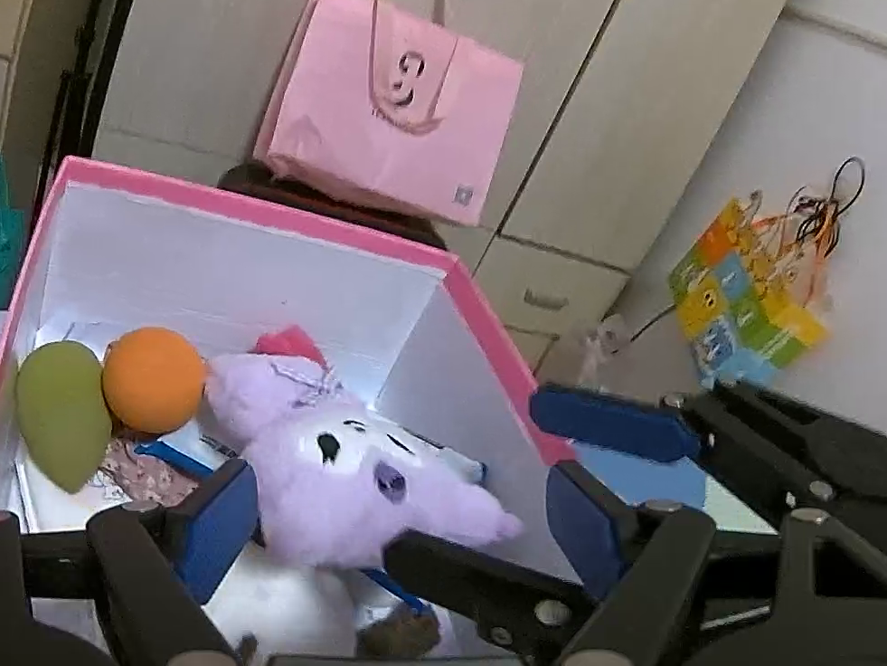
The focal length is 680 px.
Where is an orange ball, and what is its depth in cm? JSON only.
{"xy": [153, 379], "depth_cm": 23.0}
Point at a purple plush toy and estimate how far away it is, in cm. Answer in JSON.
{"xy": [344, 481], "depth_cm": 20.0}
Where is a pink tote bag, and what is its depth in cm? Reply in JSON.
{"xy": [389, 109], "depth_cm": 87.2}
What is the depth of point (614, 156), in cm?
114.1
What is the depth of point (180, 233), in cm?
29.6
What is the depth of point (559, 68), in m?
1.01
